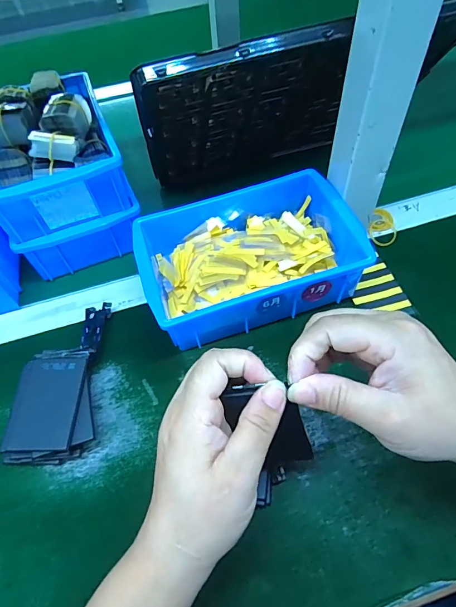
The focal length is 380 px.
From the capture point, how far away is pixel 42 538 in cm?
28.0

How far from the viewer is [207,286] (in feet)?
1.206

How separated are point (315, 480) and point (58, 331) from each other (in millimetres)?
276

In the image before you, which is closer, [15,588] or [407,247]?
[15,588]

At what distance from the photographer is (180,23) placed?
852 millimetres

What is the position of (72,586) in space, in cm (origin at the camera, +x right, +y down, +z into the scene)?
(-10.9, 19.8, 26.7)

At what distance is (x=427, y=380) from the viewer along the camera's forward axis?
18.6cm

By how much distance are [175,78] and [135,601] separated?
0.323m

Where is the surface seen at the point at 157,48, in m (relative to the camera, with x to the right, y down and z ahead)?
(-0.164, -0.593, 0.883)

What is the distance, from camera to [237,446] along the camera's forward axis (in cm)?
19.1

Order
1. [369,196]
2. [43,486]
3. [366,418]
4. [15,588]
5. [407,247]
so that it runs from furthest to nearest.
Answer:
[407,247]
[369,196]
[43,486]
[15,588]
[366,418]

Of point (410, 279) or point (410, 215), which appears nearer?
point (410, 279)

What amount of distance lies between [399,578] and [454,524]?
5.4 centimetres

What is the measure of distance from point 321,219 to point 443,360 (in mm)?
245

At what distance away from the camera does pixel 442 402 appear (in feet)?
0.606

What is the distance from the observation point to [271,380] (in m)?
0.212

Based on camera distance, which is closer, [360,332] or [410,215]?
[360,332]

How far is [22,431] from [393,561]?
0.286 metres

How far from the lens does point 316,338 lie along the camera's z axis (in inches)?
8.03

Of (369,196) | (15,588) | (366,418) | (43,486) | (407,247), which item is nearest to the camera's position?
(366,418)

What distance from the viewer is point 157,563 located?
18.5 centimetres

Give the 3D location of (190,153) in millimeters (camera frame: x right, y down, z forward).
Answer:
(-44, -179, 453)

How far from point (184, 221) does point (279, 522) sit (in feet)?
0.955
